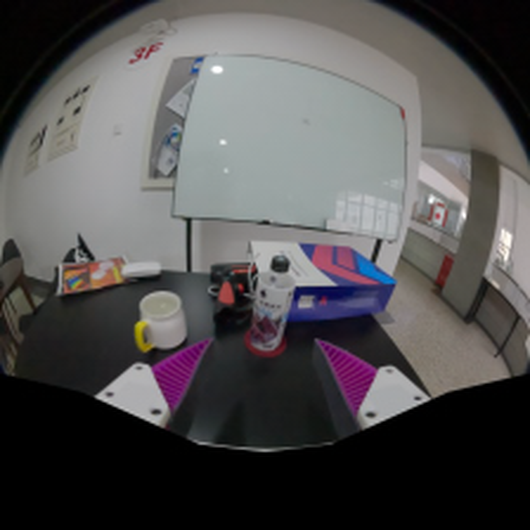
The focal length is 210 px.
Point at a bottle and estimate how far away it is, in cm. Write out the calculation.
Location: (273, 294)
Edge pixels: (256, 300), (288, 307)
Span in pixels = sqrt((288 - 256)^2 + (307 - 300)^2) = 33 px
Real span ≈ 5.6 cm
Depth = focal length * real span / span in pixels = 210 * 5.6 / 33 = 35.6 cm
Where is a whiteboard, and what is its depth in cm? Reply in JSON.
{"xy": [270, 140], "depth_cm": 78.5}
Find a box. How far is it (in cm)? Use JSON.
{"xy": [332, 282], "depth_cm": 49.5}
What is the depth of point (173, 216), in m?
0.829
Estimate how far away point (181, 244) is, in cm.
133.1
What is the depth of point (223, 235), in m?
1.332
